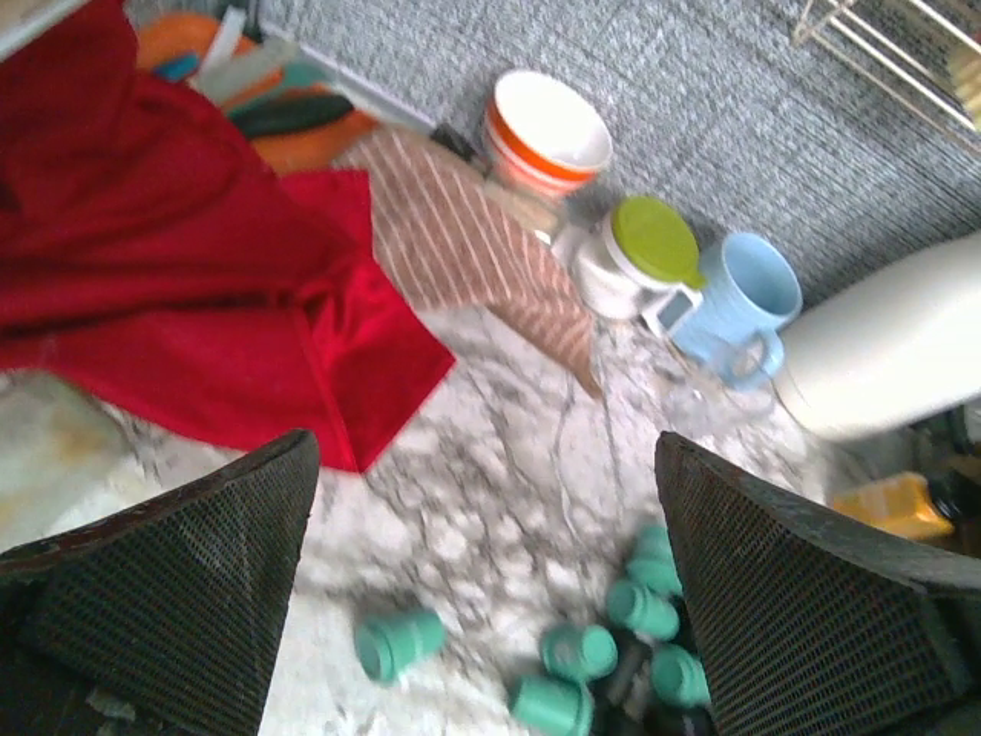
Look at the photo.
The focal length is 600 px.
1. Is the red cloth at pixel x=209, y=292 to the right of the fingers? (yes/no)
no
2. In the picture, would the brown cloth at pixel x=451, y=249 be moved right or left to get to the red cloth at pixel x=209, y=292?
left
3. Along the gripper's pointing axis, does a displacement of 100 millimetres bring the fingertips beyond the plane level with the brown cloth at pixel x=451, y=249? (yes/no)
no
